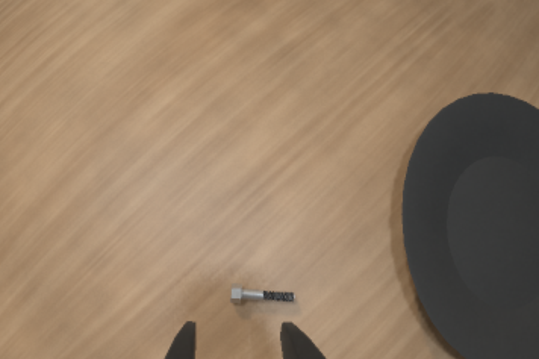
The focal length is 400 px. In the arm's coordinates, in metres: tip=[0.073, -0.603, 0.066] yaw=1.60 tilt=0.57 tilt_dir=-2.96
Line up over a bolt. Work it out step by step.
Bolt: at (258, 294)
Going straight down, the gripper lands at: (241, 310)
Gap right in the picture ≈ 0.009 m
Gap up in the picture ≈ 0.009 m
Picture right, in the arm's axes = (cos(yaw), sin(yaw)) = (cos(1.60), sin(1.60)) = (-0.029, 1.000)
Picture up, in the arm's axes = (-sin(yaw), cos(yaw)) = (-1.000, -0.029)
Move = gap right · picture right + gap up · picture up = 0.009 · (-0.029, 1.000) + 0.009 · (-1.000, -0.029) = (-0.009, 0.009) m
Target = tip + move = (0.073, -0.603) + (-0.009, 0.009) = (0.064, -0.594) m
Distance to move = √((-0.009)² + 0.009²) = 0.013 m
Lined up before moving (within 0.02 m)? 0.013 < 0.02, so yes
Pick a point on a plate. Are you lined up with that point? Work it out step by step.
Plate: at (501, 232)
Going straight down, the gripper lands at: (241, 310)
Gap right in the picture ≈ 0.169 m
Gap up in the picture ≈ 0.045 m
Picture right, in the arm's axes = (cos(yaw), sin(yaw)) = (cos(1.60), sin(1.60)) = (-0.029, 1.000)
Picture up, in the arm's axes = (-sin(yaw), cos(yaw)) = (-1.000, -0.029)
Move = gap right · picture right + gap up · picture up = 0.169 · (-0.029, 1.000) + 0.045 · (-1.000, -0.029) = (-0.050, 0.168) m
Target = tip + move = (0.073, -0.603) + (-0.050, 0.168) = (0.023, -0.435) m
Distance to move = √((-0.050)² + 0.168²) = 0.175 m
Lined up (within 0.02 m)? 0.175 ≥ 0.02, so no
